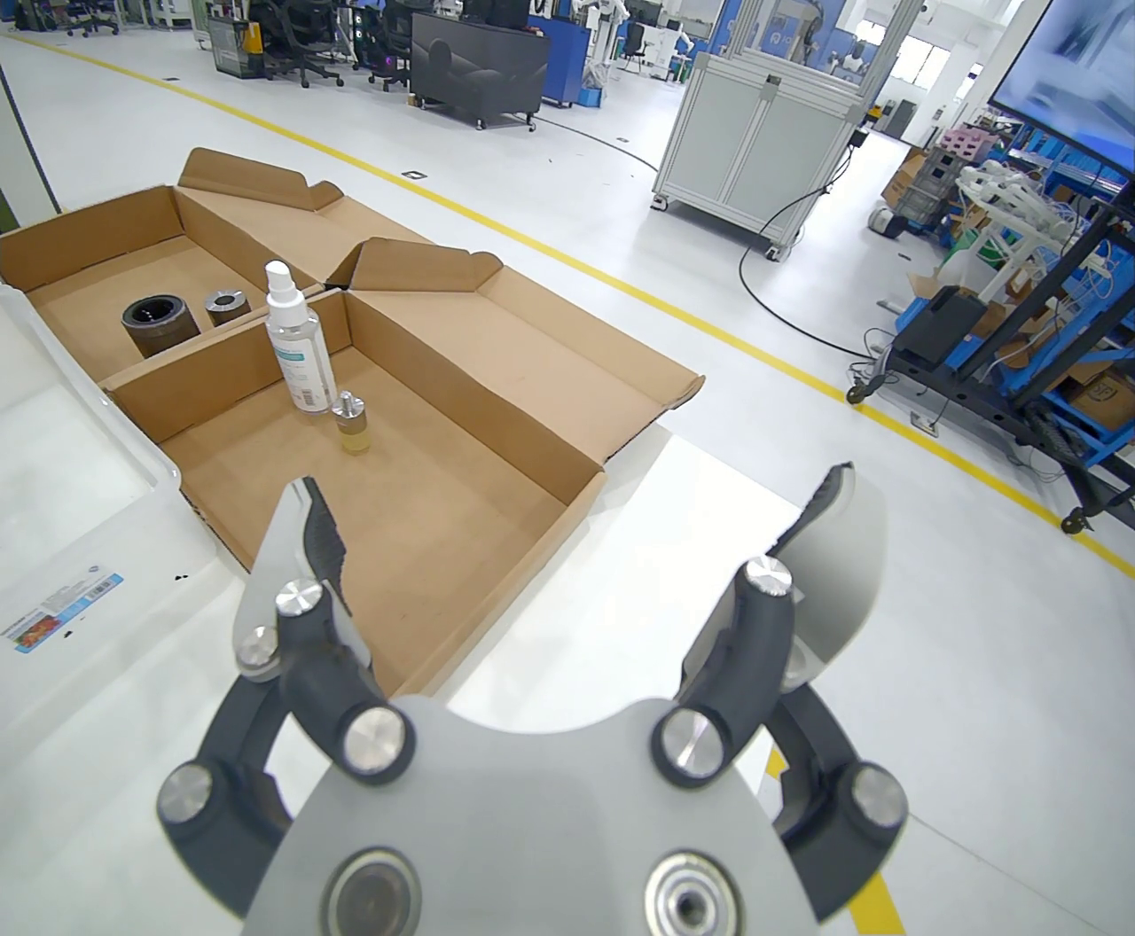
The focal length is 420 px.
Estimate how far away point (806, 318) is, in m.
2.171
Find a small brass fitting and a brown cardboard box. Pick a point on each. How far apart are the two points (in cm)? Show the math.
Small brass fitting: at (353, 428), depth ≈ 36.6 cm
Brown cardboard box: at (497, 495), depth ≈ 38.7 cm
Offset in the image plane ≈ 13.7 cm
Depth offset = 38.7 - 36.6 = 2.1 cm
Total distance = √(offset in the image plane² + depth offset²) = √(13.7² + 2.1²) = 13.9 cm
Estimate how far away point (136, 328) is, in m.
0.339
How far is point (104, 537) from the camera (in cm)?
21.5
